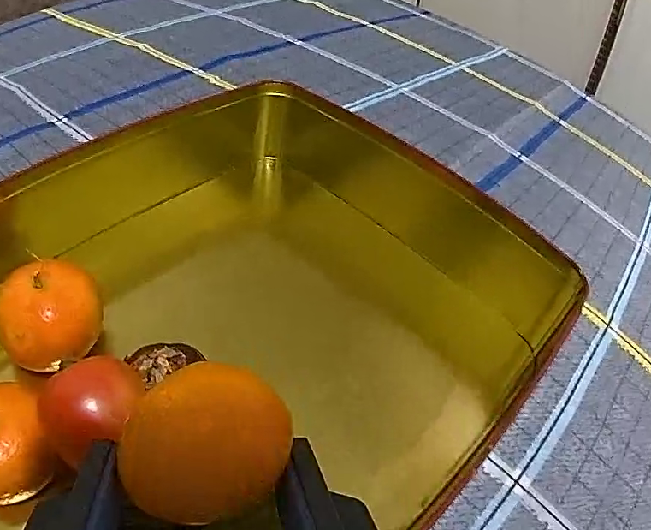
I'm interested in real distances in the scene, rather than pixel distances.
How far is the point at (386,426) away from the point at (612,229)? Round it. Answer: Around 9 in.
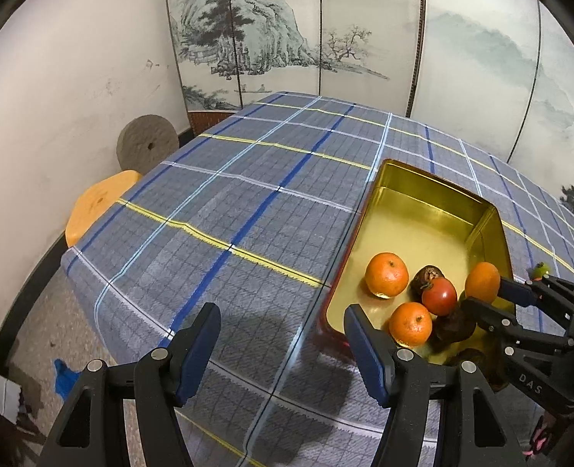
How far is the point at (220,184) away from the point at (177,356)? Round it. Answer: Around 11 in.
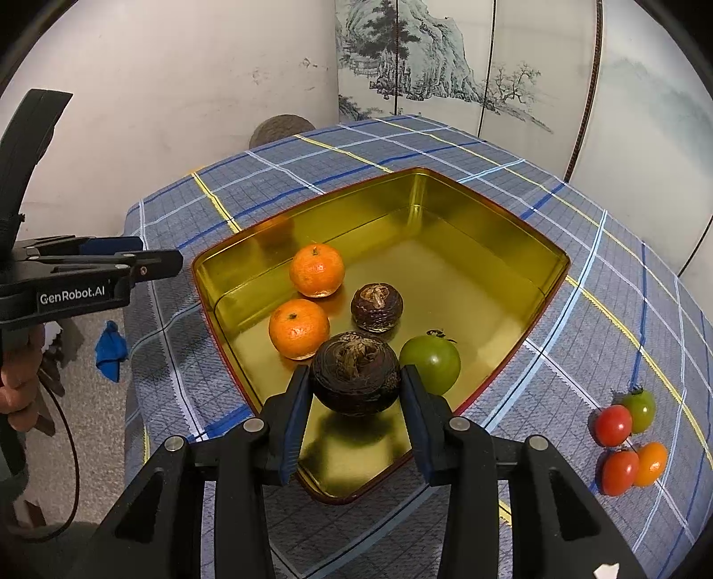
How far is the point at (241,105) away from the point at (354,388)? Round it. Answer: Around 66 in.
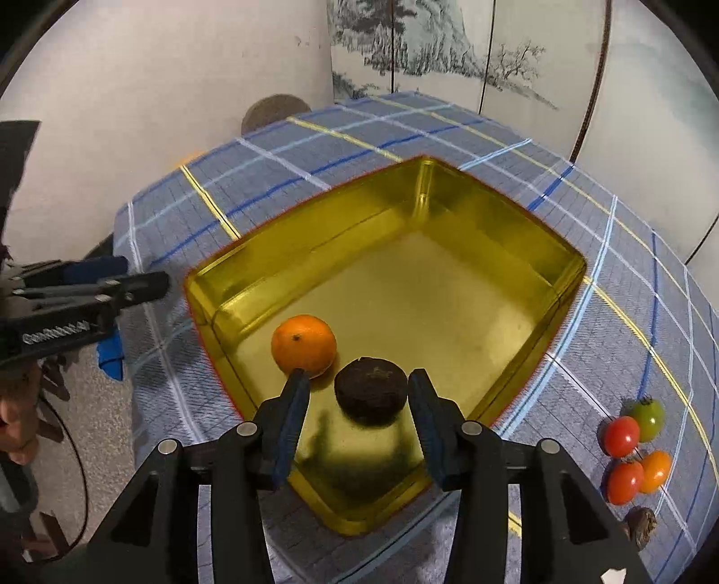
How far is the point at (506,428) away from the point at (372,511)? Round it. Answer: Around 4 in.
